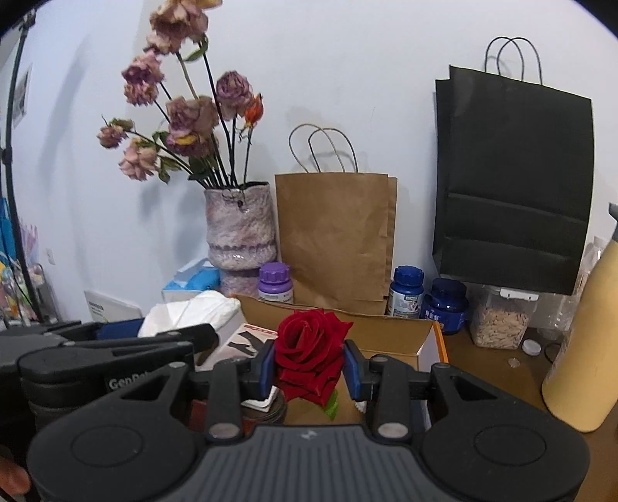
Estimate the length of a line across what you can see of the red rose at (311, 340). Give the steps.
Physical span ≈ 4.3 cm
Endpoints: (298, 397), (319, 309)
Apparent span = sqrt((319 - 298)^2 + (397 - 309)^2) = 90 px
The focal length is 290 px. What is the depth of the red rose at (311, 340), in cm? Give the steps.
Depth = focal length * physical span / apparent span = 290 * 4.3 / 90 = 13.9 cm
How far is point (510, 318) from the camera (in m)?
0.394
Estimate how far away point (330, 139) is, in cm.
48.3
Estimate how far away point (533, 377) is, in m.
0.341
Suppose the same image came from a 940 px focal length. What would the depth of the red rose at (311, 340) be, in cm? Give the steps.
Depth = focal length * physical span / apparent span = 940 * 4.3 / 90 = 44.9 cm
